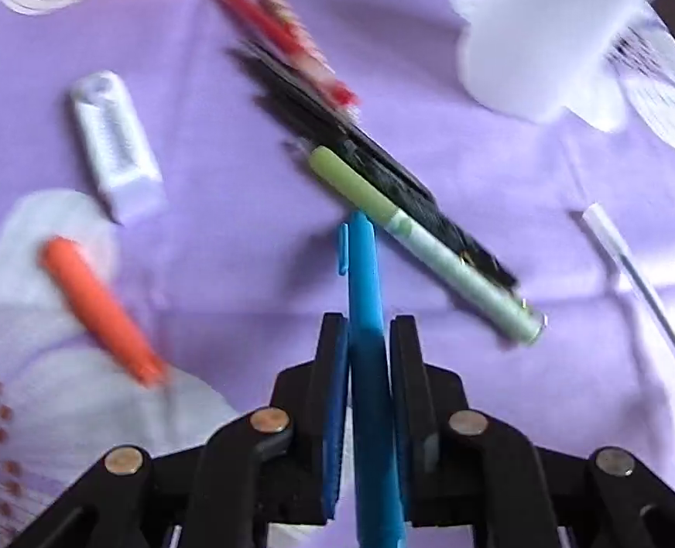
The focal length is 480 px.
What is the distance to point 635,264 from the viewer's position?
20.4 cm

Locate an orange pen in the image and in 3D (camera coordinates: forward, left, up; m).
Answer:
(102, 301), at (0.154, 0.083, -0.012)

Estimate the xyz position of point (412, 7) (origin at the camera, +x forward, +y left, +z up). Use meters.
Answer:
(0.258, -0.045, 0.164)

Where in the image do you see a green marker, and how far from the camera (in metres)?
[427,239], 0.181 metres

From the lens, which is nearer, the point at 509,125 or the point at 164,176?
the point at 164,176

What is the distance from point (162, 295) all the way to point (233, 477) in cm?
11.0

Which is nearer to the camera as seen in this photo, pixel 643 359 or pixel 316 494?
pixel 316 494

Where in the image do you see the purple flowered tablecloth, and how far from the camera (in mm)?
[234, 247], 178 mm

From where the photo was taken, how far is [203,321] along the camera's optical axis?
0.166 m

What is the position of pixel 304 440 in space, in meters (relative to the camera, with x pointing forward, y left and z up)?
(0.080, 0.006, -0.030)

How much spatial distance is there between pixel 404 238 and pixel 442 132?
0.069m

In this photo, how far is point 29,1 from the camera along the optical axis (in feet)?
0.717

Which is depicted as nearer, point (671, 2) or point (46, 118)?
point (46, 118)

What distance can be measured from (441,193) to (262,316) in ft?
0.311

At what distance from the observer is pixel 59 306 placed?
0.515 ft

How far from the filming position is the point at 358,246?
157 millimetres

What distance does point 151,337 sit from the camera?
160mm

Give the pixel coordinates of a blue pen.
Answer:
[369, 293]

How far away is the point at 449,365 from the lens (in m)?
0.172

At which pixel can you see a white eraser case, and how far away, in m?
(115, 146), 0.173 m

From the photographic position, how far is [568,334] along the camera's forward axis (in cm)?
18.4

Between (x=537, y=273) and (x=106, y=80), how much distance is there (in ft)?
0.694
